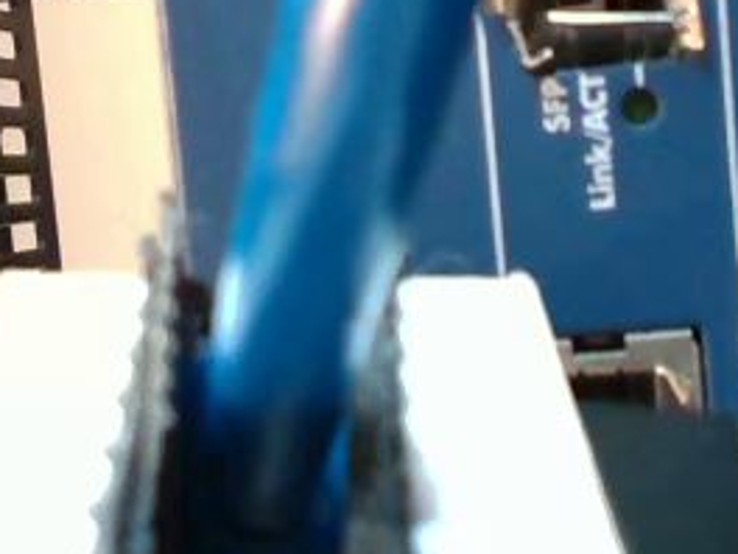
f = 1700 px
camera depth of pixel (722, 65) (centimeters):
11.3
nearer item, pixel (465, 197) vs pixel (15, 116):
pixel (465, 197)
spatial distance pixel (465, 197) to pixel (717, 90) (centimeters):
1.8
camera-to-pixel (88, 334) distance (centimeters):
9.8
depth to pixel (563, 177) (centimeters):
11.5
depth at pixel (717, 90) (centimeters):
11.3
